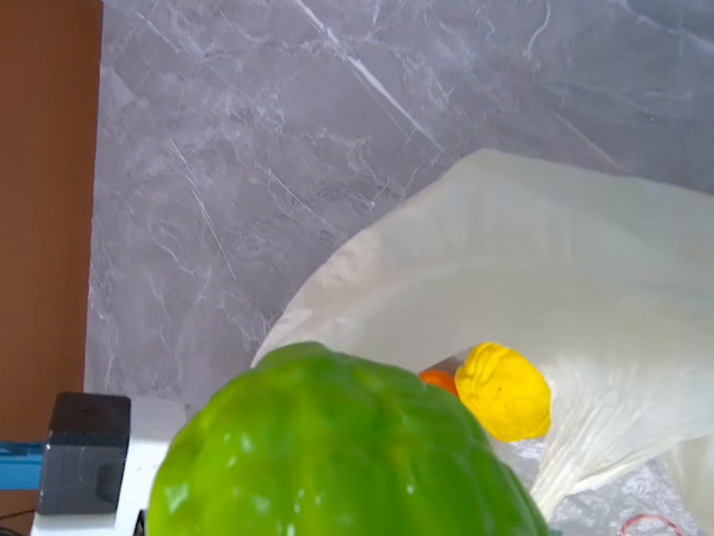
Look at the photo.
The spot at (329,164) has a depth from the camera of 18.4 inches.
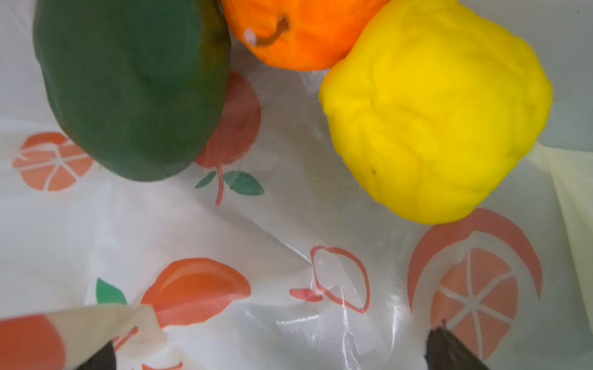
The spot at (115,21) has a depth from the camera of 4.2 inches.
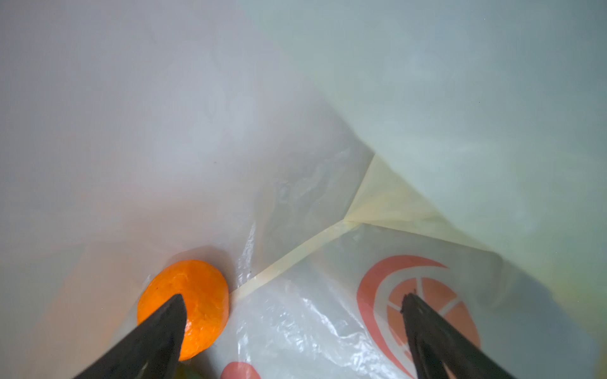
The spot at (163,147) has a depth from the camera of 8.6 inches.
